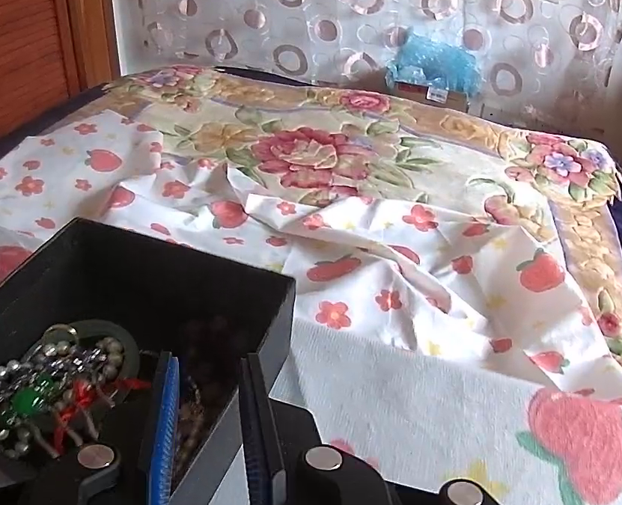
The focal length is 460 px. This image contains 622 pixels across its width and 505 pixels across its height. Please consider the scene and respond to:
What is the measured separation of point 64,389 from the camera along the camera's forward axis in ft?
0.578

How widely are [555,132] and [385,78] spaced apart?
784 mm

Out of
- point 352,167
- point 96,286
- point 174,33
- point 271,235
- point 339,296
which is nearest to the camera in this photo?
point 96,286

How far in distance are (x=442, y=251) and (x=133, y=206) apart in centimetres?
50.6

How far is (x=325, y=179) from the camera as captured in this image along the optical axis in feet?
3.046

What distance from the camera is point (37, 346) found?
205 millimetres

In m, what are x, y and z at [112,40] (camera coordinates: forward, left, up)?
(1.955, 0.932, 1.063)

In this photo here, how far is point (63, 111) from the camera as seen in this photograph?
3.322ft

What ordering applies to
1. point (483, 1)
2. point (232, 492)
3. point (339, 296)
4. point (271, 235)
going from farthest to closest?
point (483, 1) > point (271, 235) > point (339, 296) > point (232, 492)

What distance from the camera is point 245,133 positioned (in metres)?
1.075

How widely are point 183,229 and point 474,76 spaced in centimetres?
146.6

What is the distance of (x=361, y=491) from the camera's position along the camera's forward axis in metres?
0.069

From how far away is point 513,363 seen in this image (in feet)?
1.681

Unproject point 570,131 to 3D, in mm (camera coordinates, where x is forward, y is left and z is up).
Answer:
(1722, -1151, 504)

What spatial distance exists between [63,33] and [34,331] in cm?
117.5

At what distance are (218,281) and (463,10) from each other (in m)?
1.863

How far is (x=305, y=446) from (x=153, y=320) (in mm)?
168

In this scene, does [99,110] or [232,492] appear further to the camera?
[99,110]

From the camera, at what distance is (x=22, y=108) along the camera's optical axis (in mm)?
972

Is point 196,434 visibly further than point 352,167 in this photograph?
No

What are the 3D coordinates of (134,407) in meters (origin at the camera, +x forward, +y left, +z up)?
(0.091, 0.037, -0.034)

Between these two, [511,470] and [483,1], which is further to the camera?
[483,1]

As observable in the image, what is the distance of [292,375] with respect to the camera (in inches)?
9.04
